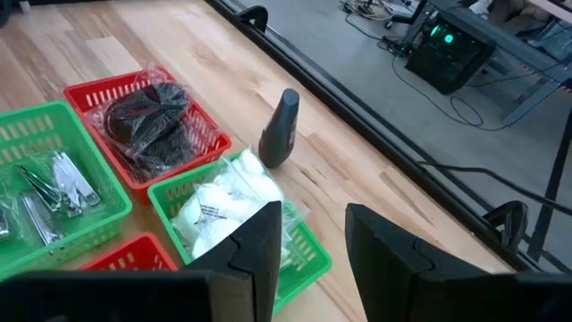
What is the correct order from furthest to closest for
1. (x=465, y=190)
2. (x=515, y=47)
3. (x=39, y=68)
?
1. (x=515, y=47)
2. (x=465, y=190)
3. (x=39, y=68)

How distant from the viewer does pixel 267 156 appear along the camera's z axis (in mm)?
374

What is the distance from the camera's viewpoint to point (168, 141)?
0.320 meters

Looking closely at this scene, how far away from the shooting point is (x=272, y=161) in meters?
0.378

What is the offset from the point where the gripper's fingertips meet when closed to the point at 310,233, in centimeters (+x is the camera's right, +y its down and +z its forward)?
(1.4, 5.0, 17.1)

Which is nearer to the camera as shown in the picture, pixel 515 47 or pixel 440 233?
pixel 440 233

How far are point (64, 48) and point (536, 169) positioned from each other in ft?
9.606

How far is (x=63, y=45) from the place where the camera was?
1.399 feet

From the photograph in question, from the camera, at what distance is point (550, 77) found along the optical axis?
2.282 m

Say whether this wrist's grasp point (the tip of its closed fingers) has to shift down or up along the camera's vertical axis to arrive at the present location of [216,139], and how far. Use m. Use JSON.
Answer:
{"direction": "up", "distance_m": 0.045}

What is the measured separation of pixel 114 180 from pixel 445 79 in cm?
288.7

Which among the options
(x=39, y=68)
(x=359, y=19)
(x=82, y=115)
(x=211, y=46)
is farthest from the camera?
(x=359, y=19)

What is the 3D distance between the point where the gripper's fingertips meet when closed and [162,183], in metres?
0.206

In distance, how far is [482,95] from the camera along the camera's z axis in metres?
2.791

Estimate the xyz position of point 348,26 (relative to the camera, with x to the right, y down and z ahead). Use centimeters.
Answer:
(64.6, -139.3, 296.2)

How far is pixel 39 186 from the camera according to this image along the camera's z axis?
278mm

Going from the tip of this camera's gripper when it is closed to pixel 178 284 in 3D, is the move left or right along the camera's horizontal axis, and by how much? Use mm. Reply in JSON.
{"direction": "left", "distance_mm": 24}

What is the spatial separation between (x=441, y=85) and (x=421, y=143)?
0.903 m

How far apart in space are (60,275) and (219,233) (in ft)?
0.664

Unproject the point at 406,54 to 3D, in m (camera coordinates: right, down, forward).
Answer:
(1.191, -1.065, 2.842)

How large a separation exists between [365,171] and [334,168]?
2.10 inches

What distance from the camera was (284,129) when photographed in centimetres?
33.7

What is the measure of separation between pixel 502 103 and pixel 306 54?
2010 mm

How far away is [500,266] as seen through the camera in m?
0.404

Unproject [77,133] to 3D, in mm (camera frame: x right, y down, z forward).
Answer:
(-209, -29, 290)

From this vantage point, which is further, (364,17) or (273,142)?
(364,17)

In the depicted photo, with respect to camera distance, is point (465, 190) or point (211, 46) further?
point (465, 190)
